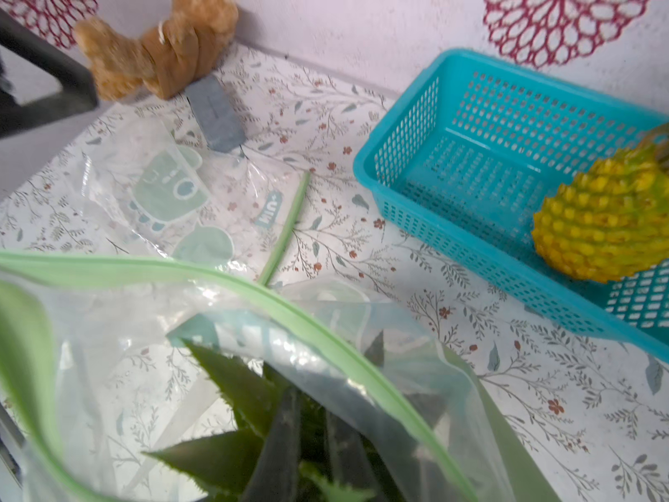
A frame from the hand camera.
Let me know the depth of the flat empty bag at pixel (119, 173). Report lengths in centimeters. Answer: About 48 cm.
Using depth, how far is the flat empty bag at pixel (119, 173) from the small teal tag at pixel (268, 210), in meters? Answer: I'd say 0.30 m.
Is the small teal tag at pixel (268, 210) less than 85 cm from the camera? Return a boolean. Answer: true
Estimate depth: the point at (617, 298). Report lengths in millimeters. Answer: That's 346 mm.
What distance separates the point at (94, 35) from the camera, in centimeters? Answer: Roughly 39 cm from the viewpoint.
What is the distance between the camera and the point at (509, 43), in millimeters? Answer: Roughly 424 mm from the viewpoint.
